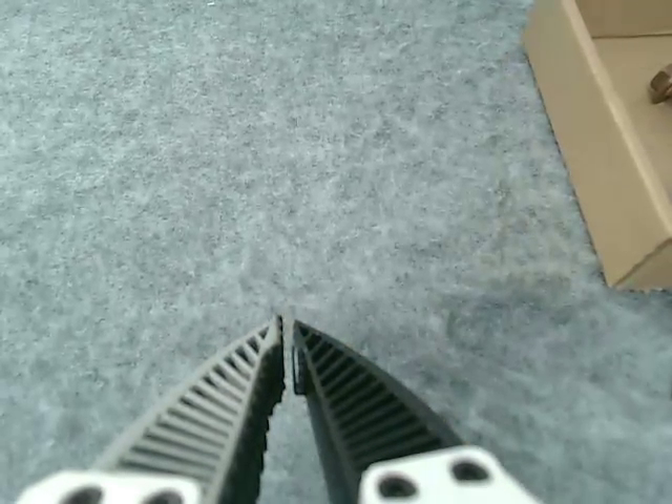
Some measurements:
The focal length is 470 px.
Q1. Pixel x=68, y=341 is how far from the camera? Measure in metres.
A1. 0.166

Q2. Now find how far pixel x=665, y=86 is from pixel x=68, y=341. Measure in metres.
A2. 0.255

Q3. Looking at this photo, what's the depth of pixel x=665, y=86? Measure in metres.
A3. 0.198

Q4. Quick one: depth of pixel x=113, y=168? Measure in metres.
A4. 0.190

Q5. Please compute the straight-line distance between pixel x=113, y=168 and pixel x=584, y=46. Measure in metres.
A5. 0.191

